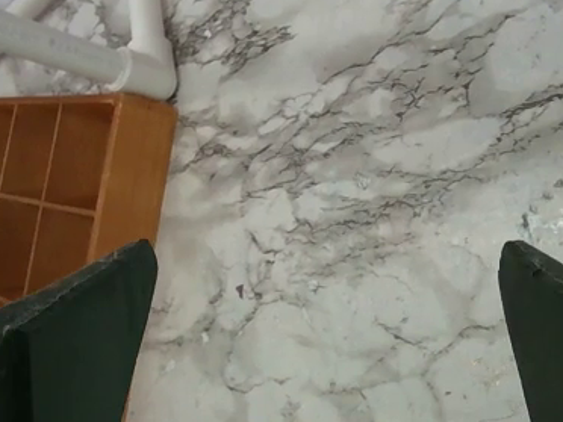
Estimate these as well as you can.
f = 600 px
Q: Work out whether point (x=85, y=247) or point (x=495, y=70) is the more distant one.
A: Point (x=85, y=247)
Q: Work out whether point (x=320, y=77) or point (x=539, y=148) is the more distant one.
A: Point (x=320, y=77)
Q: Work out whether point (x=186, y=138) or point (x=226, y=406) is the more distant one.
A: Point (x=186, y=138)
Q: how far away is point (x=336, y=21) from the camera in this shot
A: About 36.2 centimeters
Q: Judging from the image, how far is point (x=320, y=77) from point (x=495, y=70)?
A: About 11.7 centimeters
